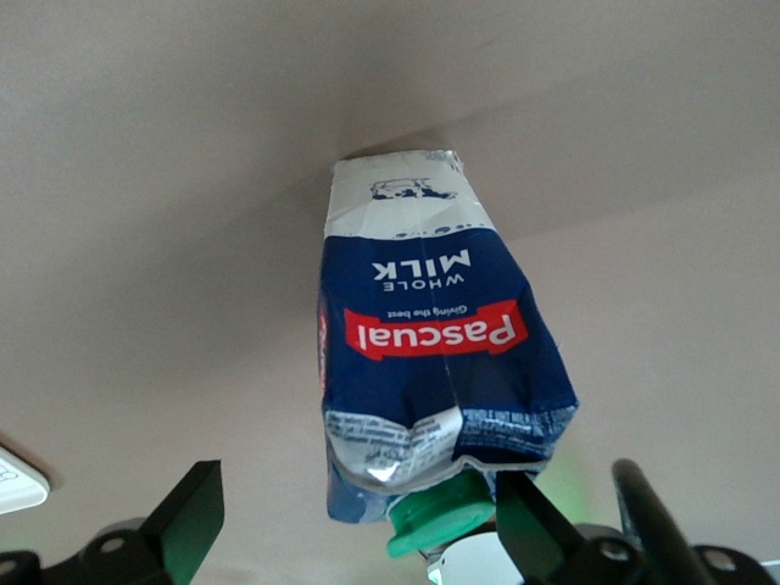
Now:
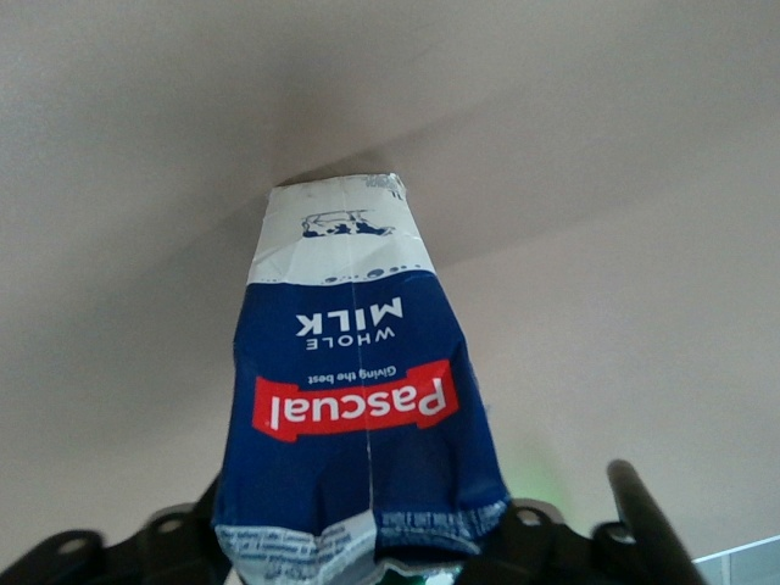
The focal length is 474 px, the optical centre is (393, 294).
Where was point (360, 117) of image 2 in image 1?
[423, 99]
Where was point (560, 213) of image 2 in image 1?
[609, 205]
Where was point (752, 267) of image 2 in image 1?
out of view
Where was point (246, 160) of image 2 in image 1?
[316, 133]
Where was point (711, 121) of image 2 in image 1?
[775, 121]
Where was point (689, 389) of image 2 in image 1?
[726, 393]
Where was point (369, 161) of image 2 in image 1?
[429, 141]
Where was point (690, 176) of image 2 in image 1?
[747, 176]
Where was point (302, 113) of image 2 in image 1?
[371, 93]
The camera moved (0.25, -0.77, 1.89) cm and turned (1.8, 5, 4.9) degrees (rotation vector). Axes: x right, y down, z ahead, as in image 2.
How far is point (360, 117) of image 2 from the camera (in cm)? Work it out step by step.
Match in image 1: (423, 99)
Lens distortion: small
With the camera's turn undone = (423, 99) rotated by (-1.8, -5, -4.9) degrees = (366, 116)
Parallax in x = 366 - 360 = 6 px, too small to triangulate
Depth by eye: about 24.2 cm
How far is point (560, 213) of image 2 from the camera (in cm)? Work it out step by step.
Match in image 1: (609, 205)
Lens distortion: small
With the camera's turn undone = (609, 205) rotated by (-1.8, -5, -4.9) degrees = (552, 207)
Parallax in x = 552 - 560 = -8 px, too small to triangulate
Depth by eye: about 28.7 cm
